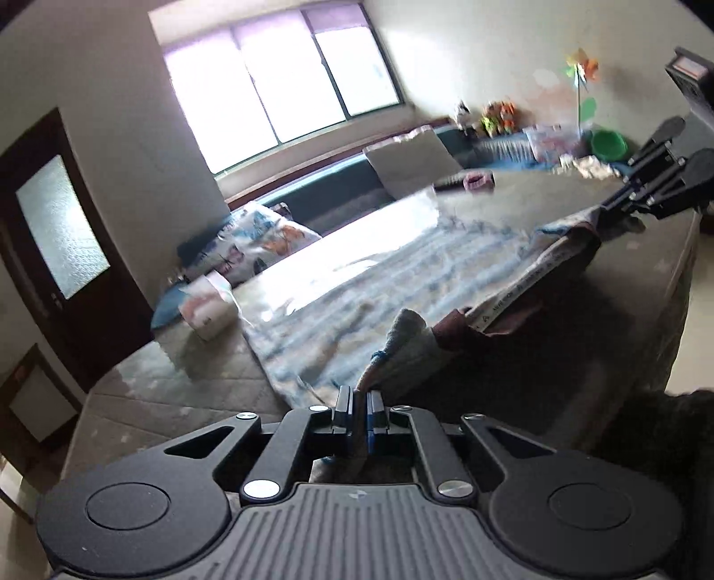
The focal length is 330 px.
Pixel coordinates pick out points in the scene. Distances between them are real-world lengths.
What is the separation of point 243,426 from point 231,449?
13mm

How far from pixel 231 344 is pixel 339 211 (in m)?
1.73

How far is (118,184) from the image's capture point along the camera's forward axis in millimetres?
1534

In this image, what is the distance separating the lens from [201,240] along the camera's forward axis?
70.37 inches

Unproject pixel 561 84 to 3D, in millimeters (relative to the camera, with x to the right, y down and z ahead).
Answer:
(1326, -1508, 1487)

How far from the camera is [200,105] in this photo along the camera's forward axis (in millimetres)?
2153

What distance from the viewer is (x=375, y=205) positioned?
2150mm

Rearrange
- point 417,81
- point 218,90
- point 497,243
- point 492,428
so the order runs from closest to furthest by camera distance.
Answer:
point 492,428, point 497,243, point 218,90, point 417,81

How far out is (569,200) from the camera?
0.51 metres

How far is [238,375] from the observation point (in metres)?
0.41

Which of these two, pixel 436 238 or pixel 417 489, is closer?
pixel 417 489

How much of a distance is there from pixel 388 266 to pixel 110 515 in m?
0.51

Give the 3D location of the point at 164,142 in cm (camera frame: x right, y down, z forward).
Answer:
(-121.2, -106.2, 159.9)

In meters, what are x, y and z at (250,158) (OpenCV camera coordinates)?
(-0.928, -1.324, 2.496)

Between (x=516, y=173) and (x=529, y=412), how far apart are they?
2.453 ft

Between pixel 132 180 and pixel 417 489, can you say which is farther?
pixel 132 180

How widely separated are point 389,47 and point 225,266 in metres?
2.77

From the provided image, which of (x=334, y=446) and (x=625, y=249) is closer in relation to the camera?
(x=334, y=446)

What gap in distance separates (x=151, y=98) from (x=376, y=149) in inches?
61.23

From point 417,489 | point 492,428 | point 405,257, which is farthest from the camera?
point 405,257

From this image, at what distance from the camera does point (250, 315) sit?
1.865 feet

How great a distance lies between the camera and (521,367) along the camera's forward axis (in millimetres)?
260

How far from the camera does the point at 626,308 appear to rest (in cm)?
25.4
